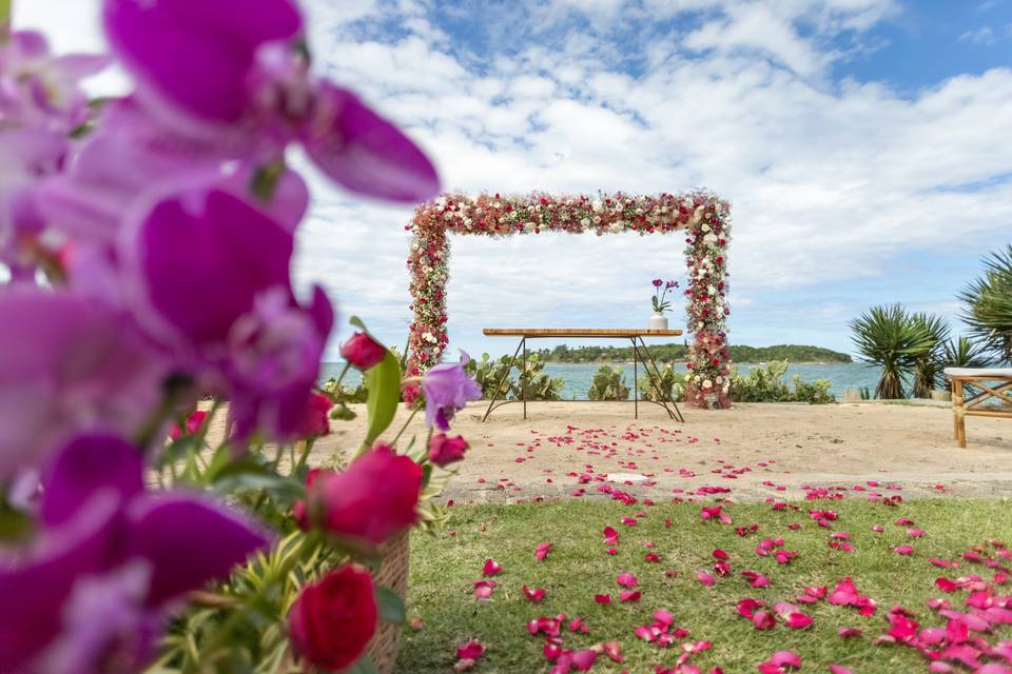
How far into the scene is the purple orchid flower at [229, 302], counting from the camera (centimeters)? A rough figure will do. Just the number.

23

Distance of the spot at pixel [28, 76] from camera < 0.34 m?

Yes.

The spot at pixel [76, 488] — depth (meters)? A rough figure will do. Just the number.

0.22

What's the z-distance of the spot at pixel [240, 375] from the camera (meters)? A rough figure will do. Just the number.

0.23

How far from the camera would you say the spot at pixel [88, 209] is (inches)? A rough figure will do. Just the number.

9

